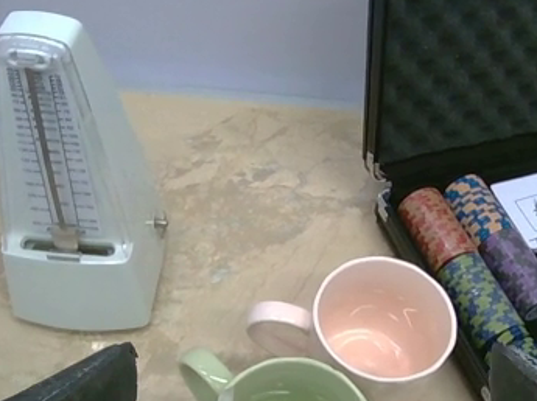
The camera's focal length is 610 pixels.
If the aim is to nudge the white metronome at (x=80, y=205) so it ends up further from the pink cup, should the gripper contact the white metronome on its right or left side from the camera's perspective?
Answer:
right
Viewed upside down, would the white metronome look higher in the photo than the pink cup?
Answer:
no
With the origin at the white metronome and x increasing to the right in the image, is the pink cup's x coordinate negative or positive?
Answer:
positive
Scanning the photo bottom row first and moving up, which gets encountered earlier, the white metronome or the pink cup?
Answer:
the pink cup
